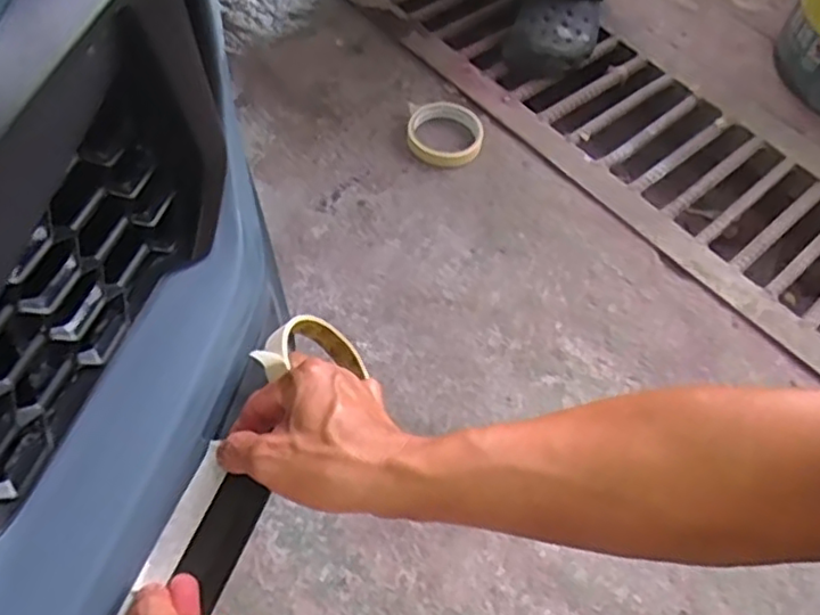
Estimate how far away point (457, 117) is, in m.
0.828
